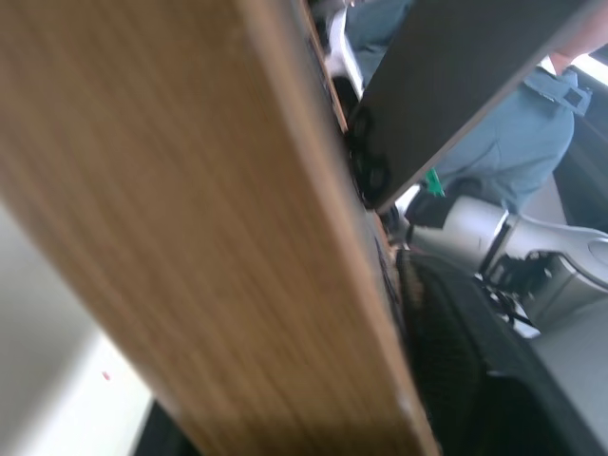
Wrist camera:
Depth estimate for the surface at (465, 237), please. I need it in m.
~0.302m.
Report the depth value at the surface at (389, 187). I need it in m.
~0.075m.
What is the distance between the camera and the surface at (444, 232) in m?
~0.309m.
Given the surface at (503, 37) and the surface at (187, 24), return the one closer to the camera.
The surface at (187, 24).
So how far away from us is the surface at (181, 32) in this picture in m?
~0.037m.
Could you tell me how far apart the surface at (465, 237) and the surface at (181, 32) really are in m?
~0.302m.
